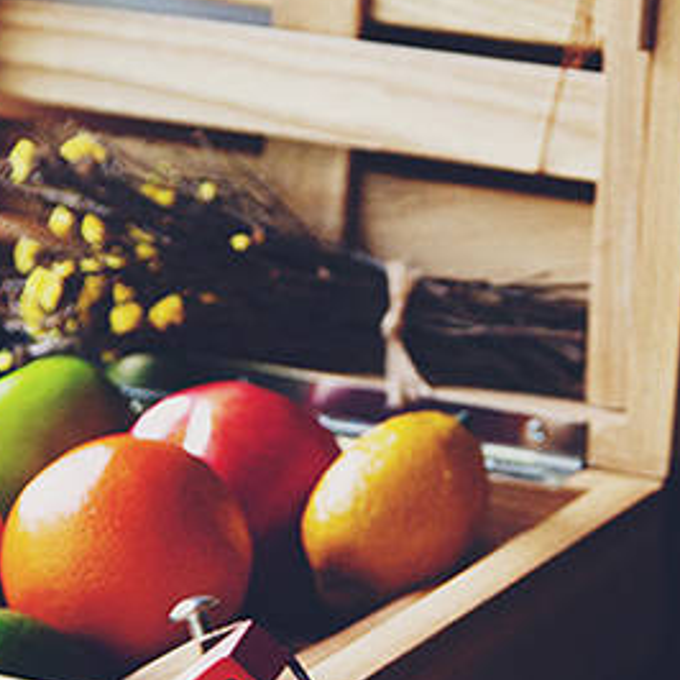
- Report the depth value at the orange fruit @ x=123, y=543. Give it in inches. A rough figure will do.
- 54 in
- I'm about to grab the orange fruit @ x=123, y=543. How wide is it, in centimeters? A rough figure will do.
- 7 cm
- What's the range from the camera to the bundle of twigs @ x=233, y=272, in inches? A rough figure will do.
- 61 in
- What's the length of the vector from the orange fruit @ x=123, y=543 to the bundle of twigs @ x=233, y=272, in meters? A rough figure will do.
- 0.20 m
